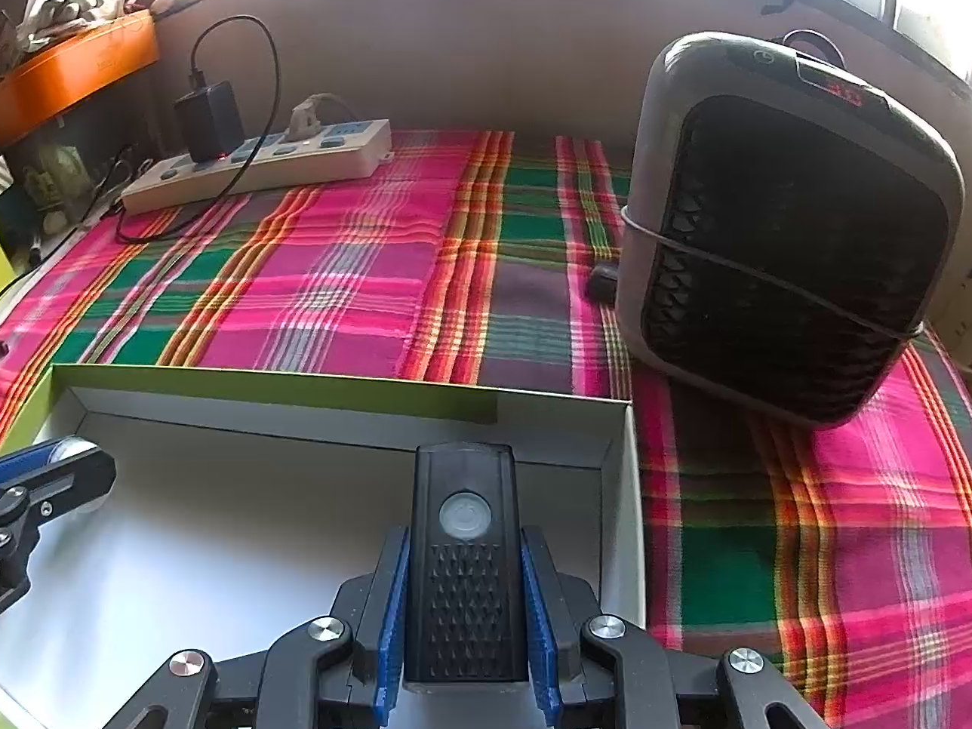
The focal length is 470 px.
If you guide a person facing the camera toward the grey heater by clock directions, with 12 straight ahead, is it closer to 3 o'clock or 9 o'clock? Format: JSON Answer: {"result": "9 o'clock"}
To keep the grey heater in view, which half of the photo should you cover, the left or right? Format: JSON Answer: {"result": "left"}
